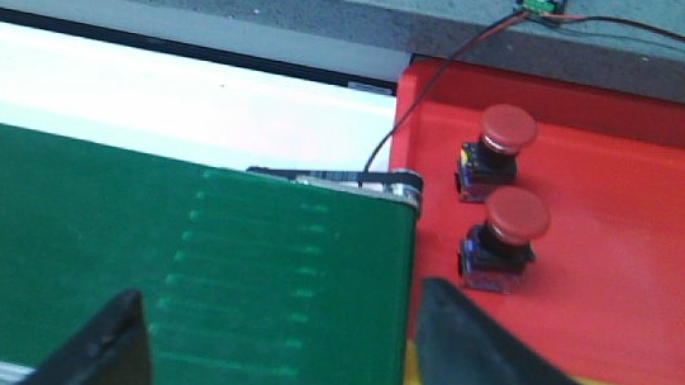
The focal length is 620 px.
Is the round red button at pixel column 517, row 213 too wide for the robot's fingers, which open to 75 millimetres?
No.
In this photo, which way must the red tray at pixel column 599, row 303 travel vertically to reach the round red button: up or down?
Up.
